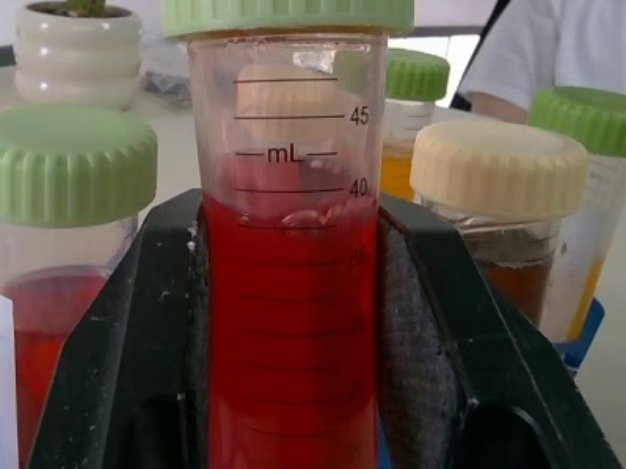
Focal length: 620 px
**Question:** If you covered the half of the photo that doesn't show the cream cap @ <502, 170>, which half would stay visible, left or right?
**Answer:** right

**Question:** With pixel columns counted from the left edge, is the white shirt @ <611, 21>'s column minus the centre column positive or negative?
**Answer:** positive

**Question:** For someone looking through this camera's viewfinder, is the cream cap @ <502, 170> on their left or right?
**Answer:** right

